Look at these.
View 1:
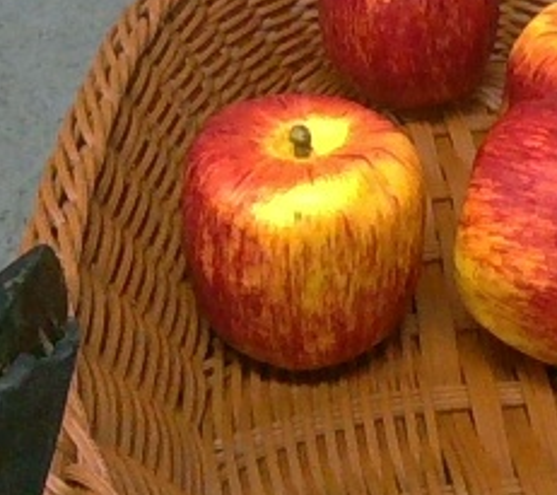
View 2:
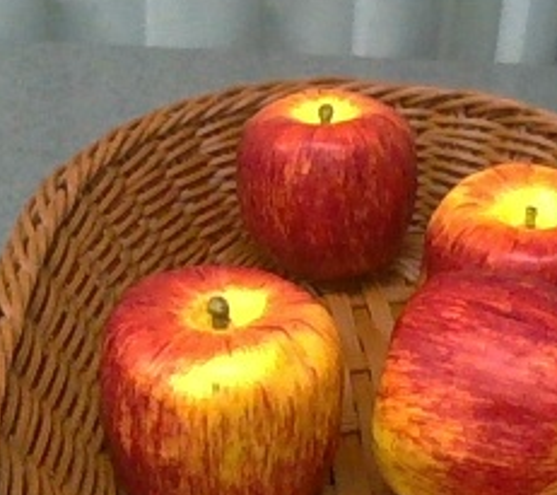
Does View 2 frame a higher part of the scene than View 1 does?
yes
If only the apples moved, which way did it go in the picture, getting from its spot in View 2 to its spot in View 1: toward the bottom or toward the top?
toward the top
